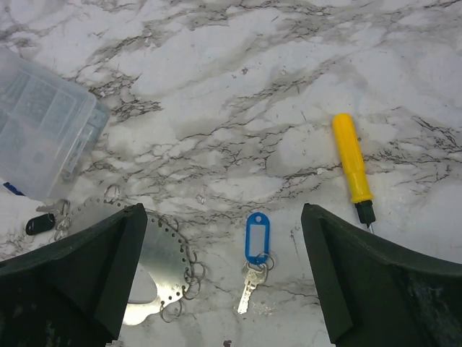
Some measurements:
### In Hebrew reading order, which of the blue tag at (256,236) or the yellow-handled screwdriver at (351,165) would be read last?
the blue tag

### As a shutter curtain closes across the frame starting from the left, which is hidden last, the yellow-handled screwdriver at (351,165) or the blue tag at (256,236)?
the yellow-handled screwdriver

